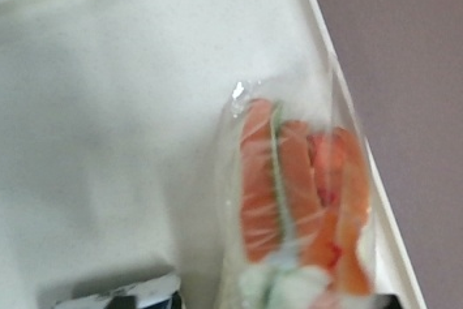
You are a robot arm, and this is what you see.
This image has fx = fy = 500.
Q1. Shift the hand to face the tray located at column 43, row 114: how much over and up or down? Reply in plain English.
A1. Needs 98 millimeters left and 54 millimeters up to point at the tray.

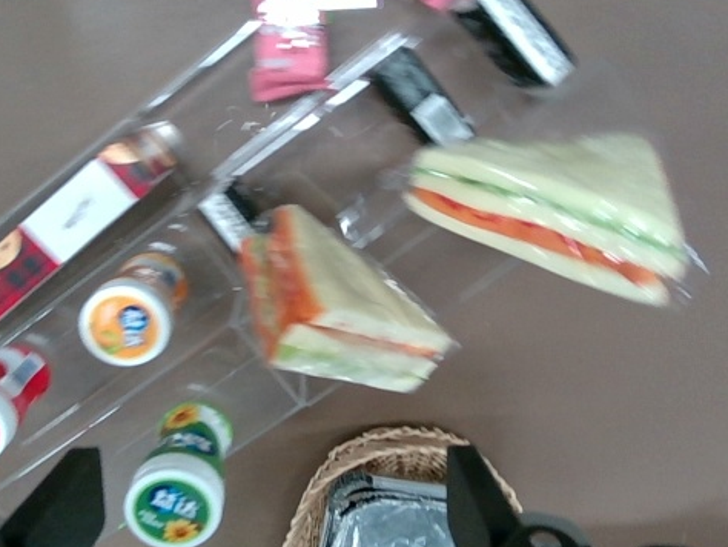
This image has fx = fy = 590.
Q2. Shift the hand to face the chunkier orange-faced sandwich located at column 581, row 208: how much over and up or down? Reply in plain English.
A2. Needs 144 millimeters right and 54 millimeters up to point at the chunkier orange-faced sandwich located at column 581, row 208.

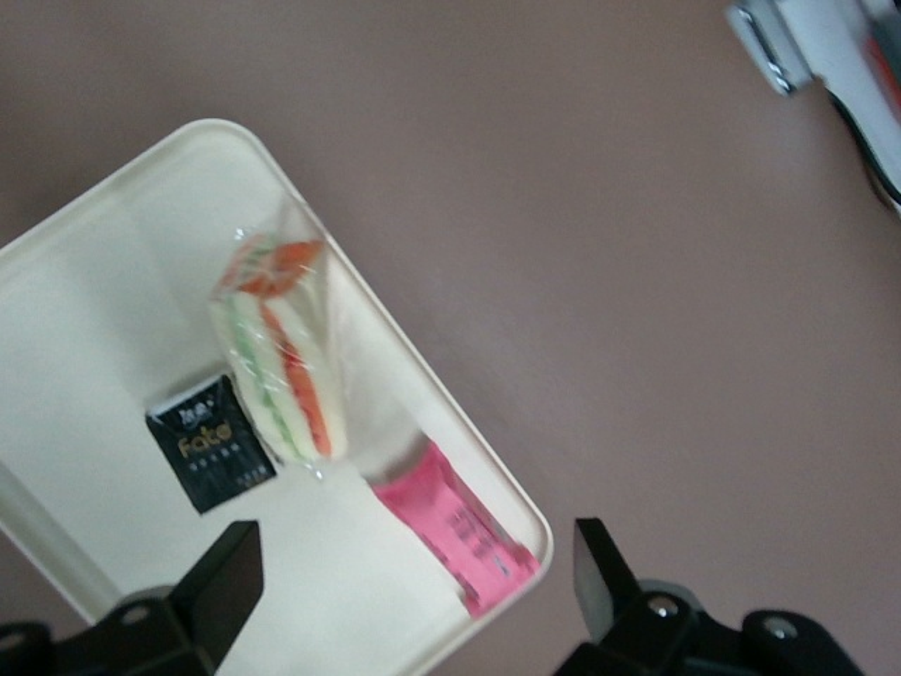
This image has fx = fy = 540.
Q3. Shift the hand to face the tray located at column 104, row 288: how much over and up or down? Reply in plain English.
A3. Needs 215 millimeters left and 61 millimeters up to point at the tray.

